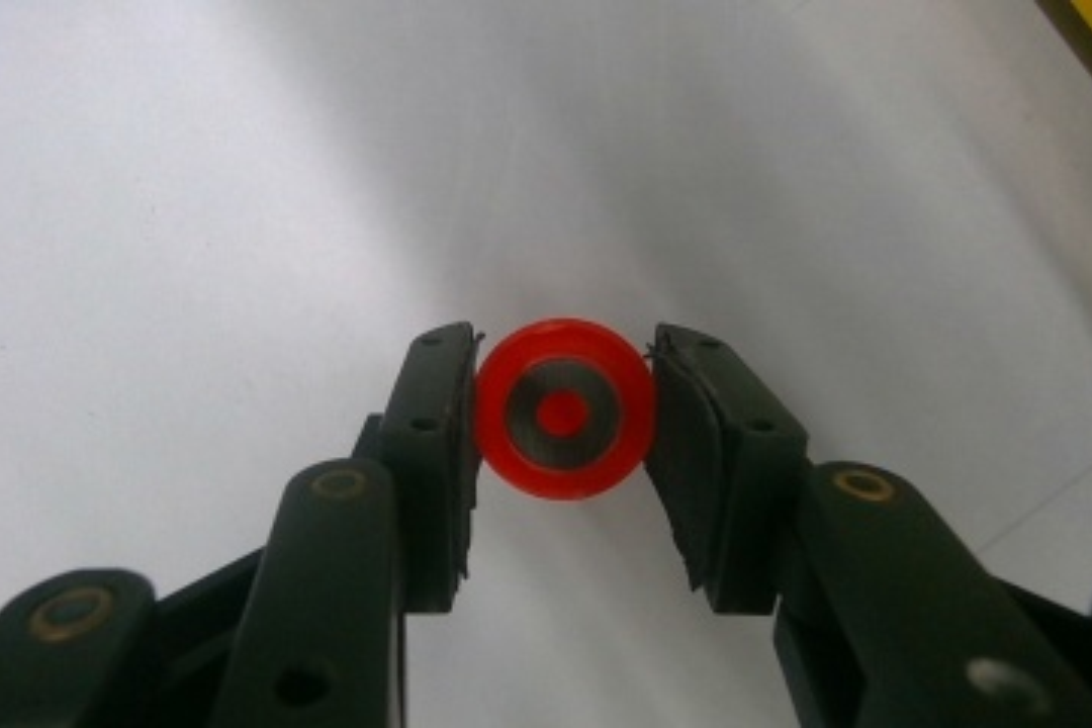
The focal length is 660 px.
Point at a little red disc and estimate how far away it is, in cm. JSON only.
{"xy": [562, 426], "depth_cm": 9.0}
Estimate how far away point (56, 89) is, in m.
0.150
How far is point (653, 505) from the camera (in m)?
0.145
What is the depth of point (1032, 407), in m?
0.143
